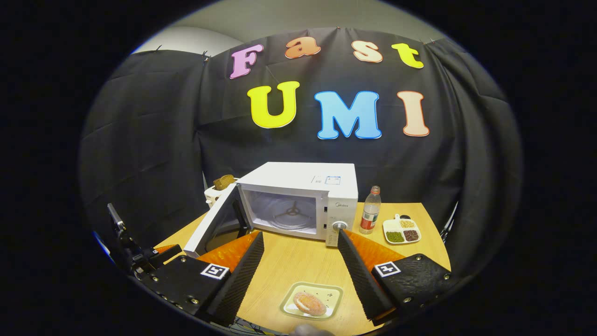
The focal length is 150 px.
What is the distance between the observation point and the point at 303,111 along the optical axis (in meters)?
0.770

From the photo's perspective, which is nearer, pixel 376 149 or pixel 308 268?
pixel 308 268

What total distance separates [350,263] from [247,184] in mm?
445

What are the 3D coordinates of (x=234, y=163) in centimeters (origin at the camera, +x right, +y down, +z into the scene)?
(-44.3, -6.7, 94.5)

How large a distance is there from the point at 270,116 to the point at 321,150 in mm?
374

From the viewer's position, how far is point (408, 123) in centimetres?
61.0

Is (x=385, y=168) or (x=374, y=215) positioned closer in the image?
(x=374, y=215)

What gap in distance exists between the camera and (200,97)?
0.799m

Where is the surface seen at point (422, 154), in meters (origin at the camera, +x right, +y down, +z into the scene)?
(0.680, -0.108, 0.621)

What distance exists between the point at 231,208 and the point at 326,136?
614 mm

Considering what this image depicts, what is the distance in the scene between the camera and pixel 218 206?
1.260 ft

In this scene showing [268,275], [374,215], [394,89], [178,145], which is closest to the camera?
[268,275]

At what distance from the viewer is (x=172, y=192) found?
833 millimetres

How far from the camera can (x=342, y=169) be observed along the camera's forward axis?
57.4cm

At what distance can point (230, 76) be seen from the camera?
2.551 ft

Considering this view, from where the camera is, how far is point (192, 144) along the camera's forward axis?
2.741 feet

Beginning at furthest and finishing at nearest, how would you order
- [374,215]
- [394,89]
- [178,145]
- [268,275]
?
1. [178,145]
2. [394,89]
3. [374,215]
4. [268,275]

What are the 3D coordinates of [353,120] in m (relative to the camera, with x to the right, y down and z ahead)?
(0.281, -0.308, 0.710)

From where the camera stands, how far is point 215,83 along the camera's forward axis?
30.98 inches

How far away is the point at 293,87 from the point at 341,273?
0.985m

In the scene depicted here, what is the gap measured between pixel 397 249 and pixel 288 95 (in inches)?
38.38

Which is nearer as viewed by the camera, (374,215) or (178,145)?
(374,215)

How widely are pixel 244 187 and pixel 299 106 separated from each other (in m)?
0.583
